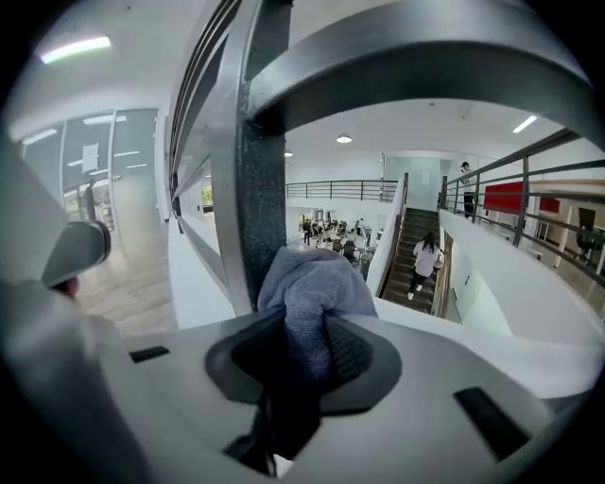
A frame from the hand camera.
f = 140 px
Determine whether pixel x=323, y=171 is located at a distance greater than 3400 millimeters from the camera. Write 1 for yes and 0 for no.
1
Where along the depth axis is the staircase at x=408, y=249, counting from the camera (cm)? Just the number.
376.0
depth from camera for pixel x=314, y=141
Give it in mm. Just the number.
6256
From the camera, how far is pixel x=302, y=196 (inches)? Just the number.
327.5
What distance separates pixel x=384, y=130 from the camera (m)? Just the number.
4.461
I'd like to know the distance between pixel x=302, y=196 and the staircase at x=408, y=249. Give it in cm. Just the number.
626.7
